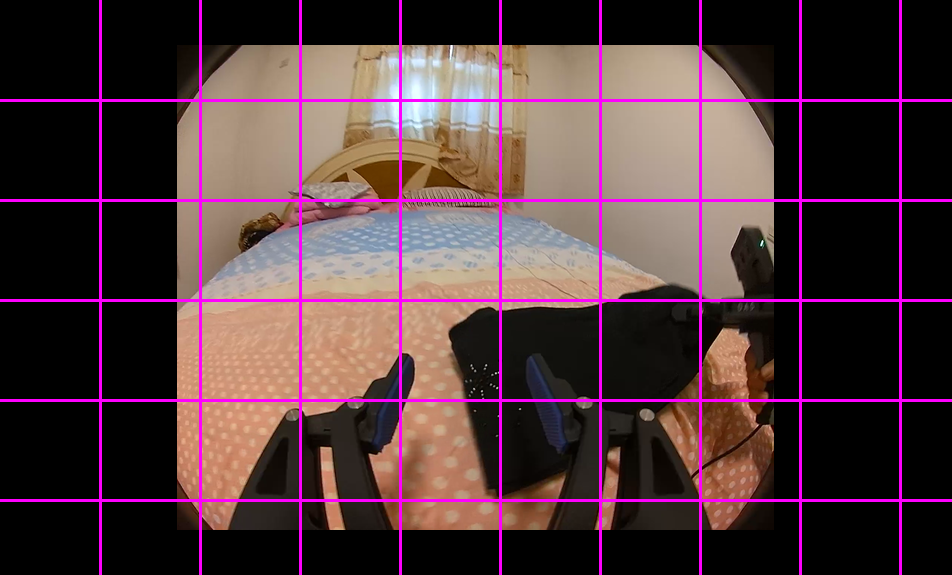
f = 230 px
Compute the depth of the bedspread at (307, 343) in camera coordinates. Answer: Somewhere near 0.25 meters.
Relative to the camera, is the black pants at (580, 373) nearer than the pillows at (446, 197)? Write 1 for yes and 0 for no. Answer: 1
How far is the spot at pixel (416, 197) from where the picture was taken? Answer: Depth: 1.41 meters.
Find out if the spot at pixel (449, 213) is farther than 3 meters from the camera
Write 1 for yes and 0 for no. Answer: 0
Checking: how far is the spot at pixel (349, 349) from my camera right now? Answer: I'd estimate 0.25 meters.
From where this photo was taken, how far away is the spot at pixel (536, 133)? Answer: Maybe 1.60 meters.
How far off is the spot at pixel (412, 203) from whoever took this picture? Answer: It's roughly 1.39 meters from the lens.
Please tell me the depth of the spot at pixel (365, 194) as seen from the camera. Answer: It's about 1.20 meters away.
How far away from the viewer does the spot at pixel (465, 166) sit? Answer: 1.59 meters from the camera.
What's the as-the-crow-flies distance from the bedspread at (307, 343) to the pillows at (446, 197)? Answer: About 1.41 meters.
